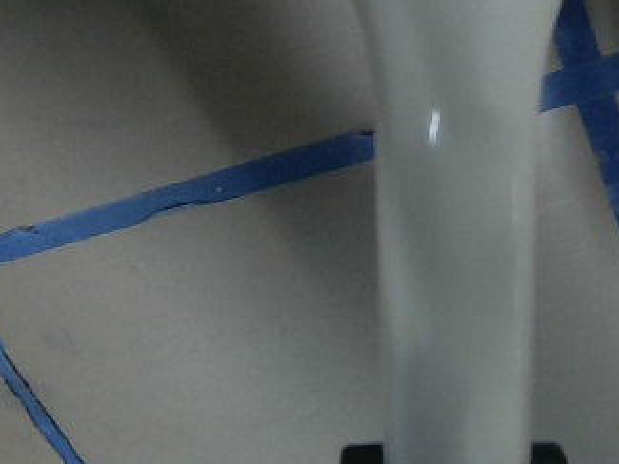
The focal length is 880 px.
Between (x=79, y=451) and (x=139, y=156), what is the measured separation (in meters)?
0.145

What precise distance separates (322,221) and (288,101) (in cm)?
3.9

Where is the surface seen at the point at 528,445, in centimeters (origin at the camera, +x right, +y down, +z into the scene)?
(3.5, 3.5, 14.2)

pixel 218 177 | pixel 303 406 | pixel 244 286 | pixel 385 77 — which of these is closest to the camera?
pixel 385 77

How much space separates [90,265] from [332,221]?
9.0 cm

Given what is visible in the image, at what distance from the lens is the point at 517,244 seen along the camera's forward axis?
0.436ft

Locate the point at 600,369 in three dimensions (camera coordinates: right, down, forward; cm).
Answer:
(8.6, 4.1, 25.8)

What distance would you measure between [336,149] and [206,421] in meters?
0.128

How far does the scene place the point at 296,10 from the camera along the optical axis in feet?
0.747

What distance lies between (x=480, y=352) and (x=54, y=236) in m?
0.199

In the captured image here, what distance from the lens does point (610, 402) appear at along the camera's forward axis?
0.864 ft

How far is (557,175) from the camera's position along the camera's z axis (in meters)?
0.229

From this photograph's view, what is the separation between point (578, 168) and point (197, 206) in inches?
4.52

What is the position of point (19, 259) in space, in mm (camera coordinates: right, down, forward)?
(-98, 9, 311)

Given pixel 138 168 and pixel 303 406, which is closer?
pixel 138 168

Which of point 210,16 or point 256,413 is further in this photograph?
point 256,413

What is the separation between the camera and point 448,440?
0.137m

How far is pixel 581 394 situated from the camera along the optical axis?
0.265 metres

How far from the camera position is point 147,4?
0.241m

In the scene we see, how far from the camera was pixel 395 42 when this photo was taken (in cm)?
12.6

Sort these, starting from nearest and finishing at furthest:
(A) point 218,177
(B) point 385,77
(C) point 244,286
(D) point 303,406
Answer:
1. (B) point 385,77
2. (A) point 218,177
3. (C) point 244,286
4. (D) point 303,406

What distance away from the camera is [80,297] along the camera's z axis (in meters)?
0.311

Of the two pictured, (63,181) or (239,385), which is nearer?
(63,181)
